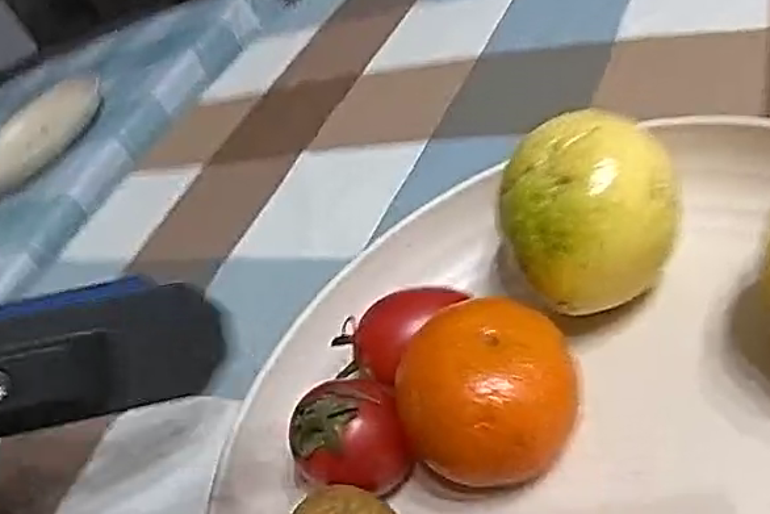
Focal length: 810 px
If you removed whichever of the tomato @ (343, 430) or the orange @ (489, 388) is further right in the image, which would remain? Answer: the tomato
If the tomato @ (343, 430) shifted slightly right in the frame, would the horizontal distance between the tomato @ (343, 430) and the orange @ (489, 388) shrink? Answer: yes
